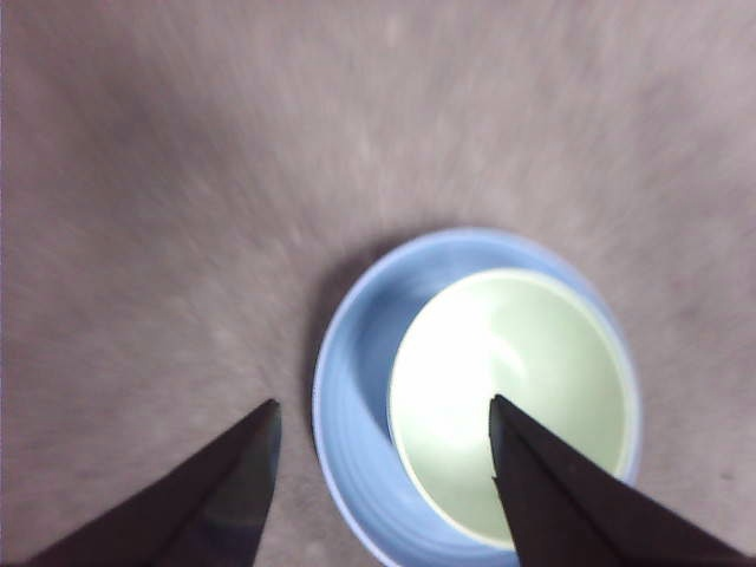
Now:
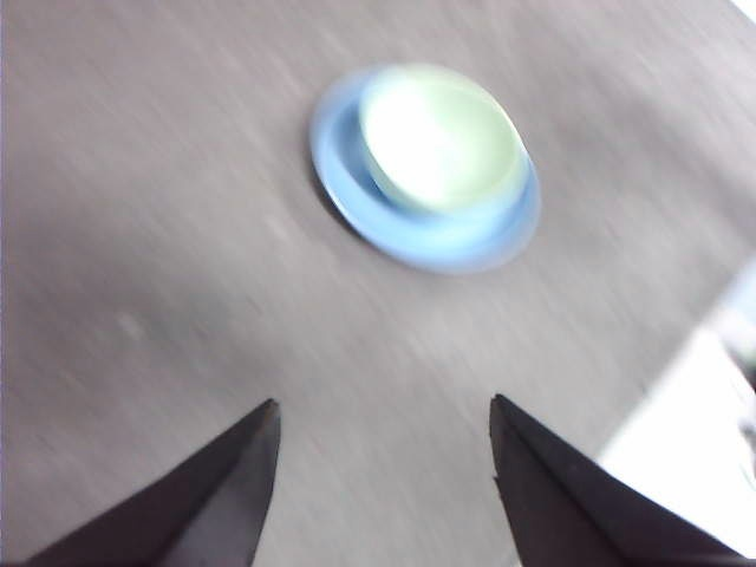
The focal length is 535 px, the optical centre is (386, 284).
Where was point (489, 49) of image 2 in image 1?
[603, 156]
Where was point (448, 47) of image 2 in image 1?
[541, 155]
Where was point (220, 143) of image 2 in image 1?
[163, 352]
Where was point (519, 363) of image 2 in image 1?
out of view
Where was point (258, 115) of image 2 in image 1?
[231, 294]
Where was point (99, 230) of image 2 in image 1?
out of view
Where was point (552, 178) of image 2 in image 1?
[663, 390]
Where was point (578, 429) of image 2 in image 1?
out of view
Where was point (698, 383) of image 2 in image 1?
out of view
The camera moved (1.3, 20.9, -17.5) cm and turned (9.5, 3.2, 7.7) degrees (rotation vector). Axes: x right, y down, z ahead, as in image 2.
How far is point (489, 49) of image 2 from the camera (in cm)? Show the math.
Match in image 1: (603, 156)
Lens distortion: small
With the camera's turn undone = (603, 156) rotated by (-9.5, -3.2, -7.7) degrees = (551, 224)
Parallax in y = 224 - 49 = 175 px
Pixels from centre = 224 - 284 = -60 px
Depth = (focal length · move down - pixels from centre · move ahead) / parallax = (535 · 20.9 - (-60) · (-17.5)) / 175 = (11181.5 - 1050) / 175 = 10131.5 / 175 = 57.9 cm
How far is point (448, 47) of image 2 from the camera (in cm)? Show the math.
Match in image 1: (541, 155)
Lens distortion: small
With the camera's turn undone = (541, 155) rotated by (-9.5, -3.2, -7.7) degrees = (493, 230)
Parallax in y = 230 - 47 = 183 px
Pixels from centre = 230 - 284 = -54 px
Depth = (focal length · move down - pixels from centre · move ahead) / parallax = (535 · 20.9 - (-54) · (-17.5)) / 183 = (11181.5 - 945) / 183 = 10236.5 / 183 = 55.9 cm
